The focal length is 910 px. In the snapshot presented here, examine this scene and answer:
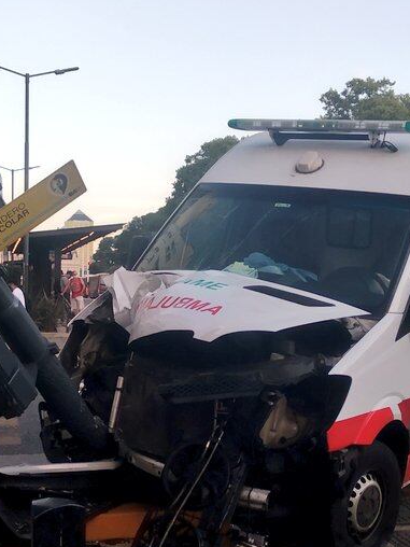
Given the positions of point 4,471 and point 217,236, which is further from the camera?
point 217,236

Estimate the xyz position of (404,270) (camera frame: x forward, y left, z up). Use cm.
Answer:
(578, -125, 1)

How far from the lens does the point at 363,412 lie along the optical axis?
17.3 feet

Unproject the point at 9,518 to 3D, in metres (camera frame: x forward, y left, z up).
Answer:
(5.43, 1.19, -1.48)

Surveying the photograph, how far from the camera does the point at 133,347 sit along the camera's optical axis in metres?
5.57

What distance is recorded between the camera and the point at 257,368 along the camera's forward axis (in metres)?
5.10

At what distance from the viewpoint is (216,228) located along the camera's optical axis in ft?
21.8

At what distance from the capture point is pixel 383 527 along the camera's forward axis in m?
5.69

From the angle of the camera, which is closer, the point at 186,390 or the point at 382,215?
the point at 186,390

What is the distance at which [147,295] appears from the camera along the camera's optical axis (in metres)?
5.48

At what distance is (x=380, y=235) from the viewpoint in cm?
605

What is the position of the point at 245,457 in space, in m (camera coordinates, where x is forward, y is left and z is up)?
(5.00, -0.23, -1.02)

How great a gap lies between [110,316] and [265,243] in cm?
120

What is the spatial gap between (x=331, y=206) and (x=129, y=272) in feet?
4.76

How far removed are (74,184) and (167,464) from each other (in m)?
1.62

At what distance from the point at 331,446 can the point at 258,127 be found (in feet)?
9.46

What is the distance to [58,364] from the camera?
5.50 m

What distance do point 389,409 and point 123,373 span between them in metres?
1.68

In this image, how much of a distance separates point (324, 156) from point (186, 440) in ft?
8.36

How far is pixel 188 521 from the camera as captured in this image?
492cm
